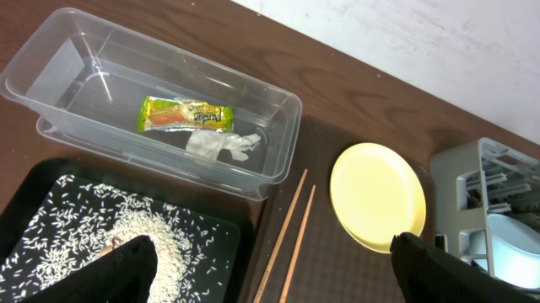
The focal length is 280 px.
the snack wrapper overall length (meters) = 0.131
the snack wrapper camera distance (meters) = 0.410
